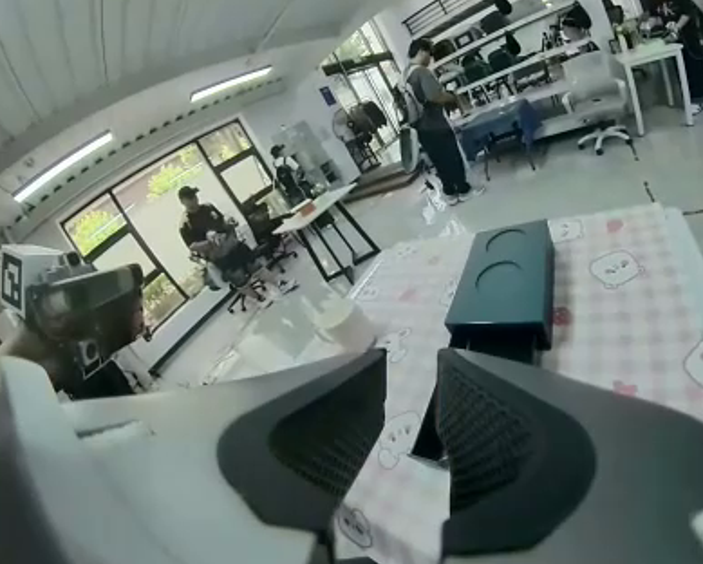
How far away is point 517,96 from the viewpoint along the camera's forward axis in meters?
2.263

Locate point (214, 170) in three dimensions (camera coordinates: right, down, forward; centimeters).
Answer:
(-264.4, -194.5, 478.8)

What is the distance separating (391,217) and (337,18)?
3.201m

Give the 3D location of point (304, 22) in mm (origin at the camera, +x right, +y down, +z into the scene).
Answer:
(-839, -3392, 2754)

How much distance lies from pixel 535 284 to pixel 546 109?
3.766 meters

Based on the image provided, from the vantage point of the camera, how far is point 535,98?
6.715 ft

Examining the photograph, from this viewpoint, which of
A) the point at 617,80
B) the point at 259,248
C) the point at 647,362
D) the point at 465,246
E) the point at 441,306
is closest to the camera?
the point at 647,362

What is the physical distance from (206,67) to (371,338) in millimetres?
3470

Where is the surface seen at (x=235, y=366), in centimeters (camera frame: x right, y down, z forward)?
(-124.5, 91.5, 299.3)

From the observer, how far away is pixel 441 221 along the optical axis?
2.583 metres

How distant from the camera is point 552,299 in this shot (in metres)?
0.356

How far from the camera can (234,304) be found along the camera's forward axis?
428.6cm

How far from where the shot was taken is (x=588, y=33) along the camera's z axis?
134.0 cm

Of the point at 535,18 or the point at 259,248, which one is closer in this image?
the point at 535,18

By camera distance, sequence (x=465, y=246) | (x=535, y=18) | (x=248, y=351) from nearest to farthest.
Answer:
(x=465, y=246), (x=535, y=18), (x=248, y=351)

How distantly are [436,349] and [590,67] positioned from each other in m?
2.940

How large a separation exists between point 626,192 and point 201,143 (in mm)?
6070

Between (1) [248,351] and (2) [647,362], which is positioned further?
(1) [248,351]

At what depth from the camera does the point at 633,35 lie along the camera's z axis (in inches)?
43.21

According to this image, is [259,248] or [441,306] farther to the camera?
[259,248]

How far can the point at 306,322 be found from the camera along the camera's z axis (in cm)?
279.0

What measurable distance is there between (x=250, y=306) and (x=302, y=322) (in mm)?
1537

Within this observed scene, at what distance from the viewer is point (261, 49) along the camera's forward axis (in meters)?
2.673
